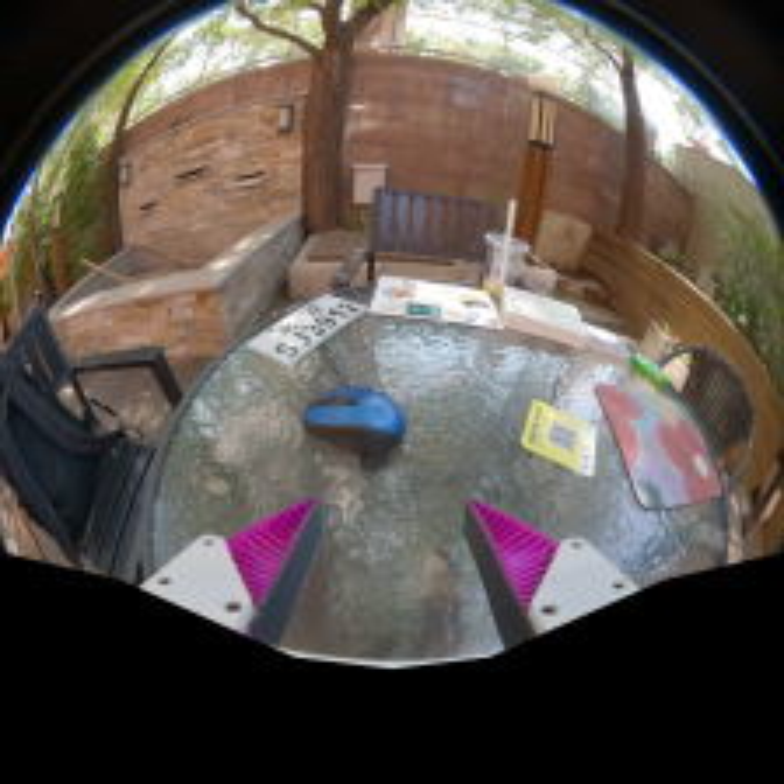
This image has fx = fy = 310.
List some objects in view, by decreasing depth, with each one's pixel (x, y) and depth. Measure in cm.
- white box: [365, 176], 245.7 cm
- brown wooden bench: [407, 222], 101.6 cm
- sticker sheet: [400, 299], 49.1 cm
- clear plastic cup: [495, 243], 47.9 cm
- white box: [523, 313], 44.0 cm
- yellow card: [547, 432], 29.7 cm
- blue computer mouse: [369, 425], 24.9 cm

